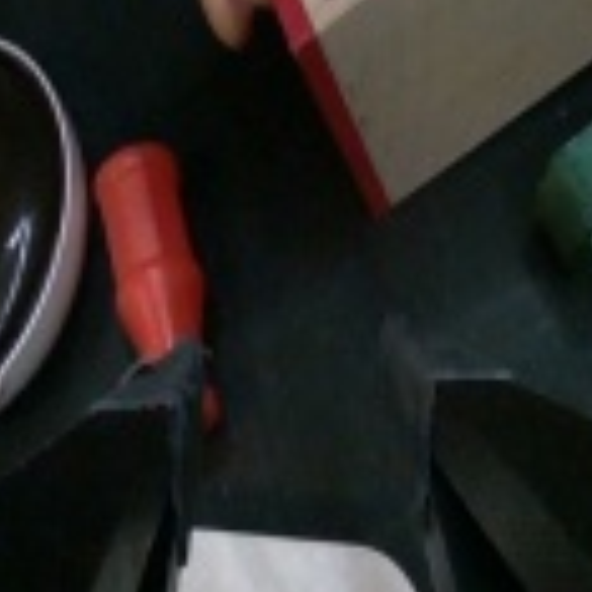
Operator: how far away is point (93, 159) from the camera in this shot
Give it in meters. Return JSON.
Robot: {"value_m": 0.315}
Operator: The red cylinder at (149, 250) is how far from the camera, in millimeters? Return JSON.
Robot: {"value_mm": 261}
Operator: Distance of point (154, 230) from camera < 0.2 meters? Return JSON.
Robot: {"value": false}
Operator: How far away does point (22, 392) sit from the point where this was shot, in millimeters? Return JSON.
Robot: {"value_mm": 291}
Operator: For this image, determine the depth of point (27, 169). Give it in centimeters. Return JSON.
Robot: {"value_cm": 26.7}
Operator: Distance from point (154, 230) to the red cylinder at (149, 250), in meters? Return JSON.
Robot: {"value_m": 0.006}
